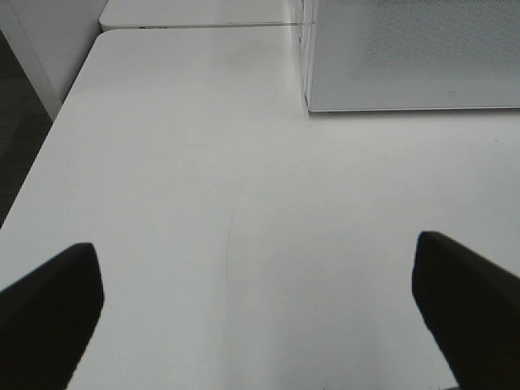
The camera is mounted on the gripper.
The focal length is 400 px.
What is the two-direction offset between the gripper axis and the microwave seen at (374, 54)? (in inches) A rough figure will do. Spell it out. six inches right, then two inches up
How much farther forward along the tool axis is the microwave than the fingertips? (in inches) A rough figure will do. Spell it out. fifteen inches
